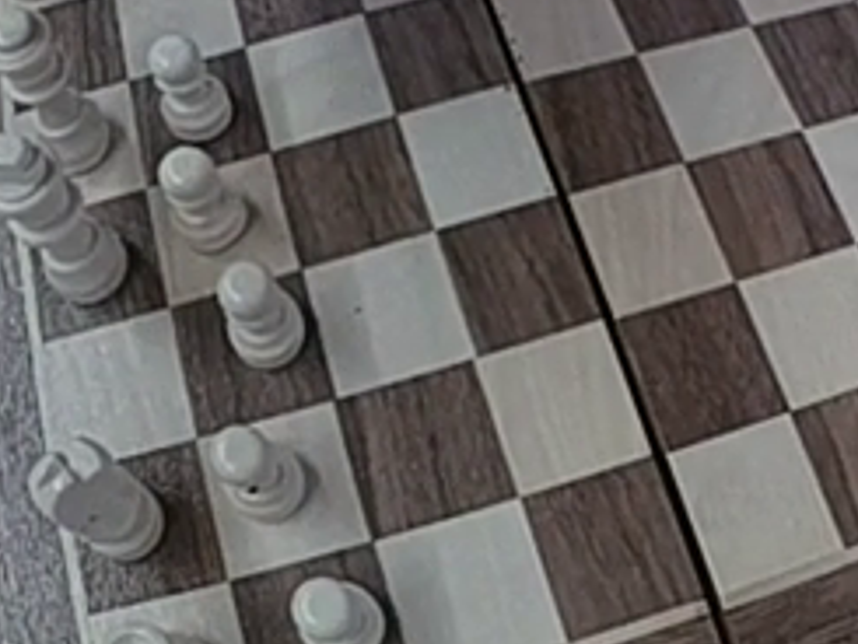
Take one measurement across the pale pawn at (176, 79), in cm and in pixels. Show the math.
Actual span ≈ 2.6 cm
Edges: (153, 44), (215, 137)
Span in the image = sqrt((215 - 153)^2 + (137 - 44)^2) = 112 px
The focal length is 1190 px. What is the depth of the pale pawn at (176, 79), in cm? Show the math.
Depth = focal length * actual span / span in the image = 1190 * 2.6 / 112 = 27.6 cm
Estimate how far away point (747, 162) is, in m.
0.26
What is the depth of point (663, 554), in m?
0.22
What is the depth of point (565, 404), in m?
0.24
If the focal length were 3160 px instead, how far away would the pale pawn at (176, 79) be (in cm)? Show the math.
Depth = focal length * actual span / span in the image = 3160 * 2.6 / 112 = 73.4 cm
